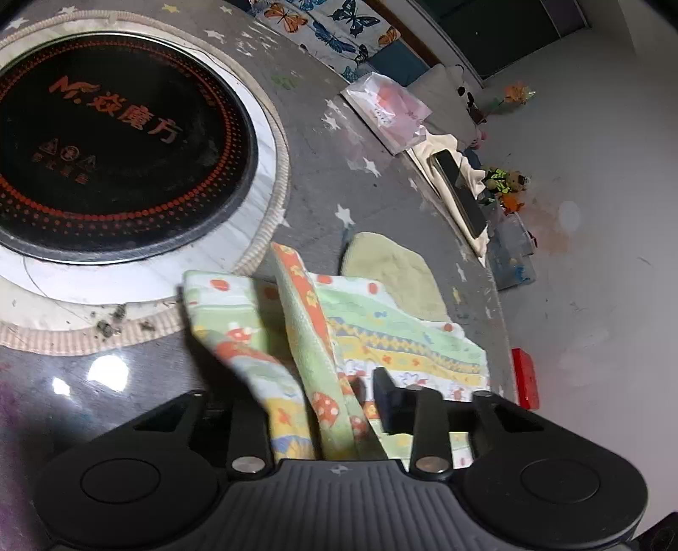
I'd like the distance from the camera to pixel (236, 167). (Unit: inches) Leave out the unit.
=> 7.9
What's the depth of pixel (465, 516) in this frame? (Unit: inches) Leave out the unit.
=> 1.7
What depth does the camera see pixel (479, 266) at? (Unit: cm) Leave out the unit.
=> 51.0
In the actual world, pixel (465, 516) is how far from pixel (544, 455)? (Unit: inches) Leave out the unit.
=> 1.0
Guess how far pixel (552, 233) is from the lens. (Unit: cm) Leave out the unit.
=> 144.5
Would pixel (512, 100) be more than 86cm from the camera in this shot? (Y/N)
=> Y
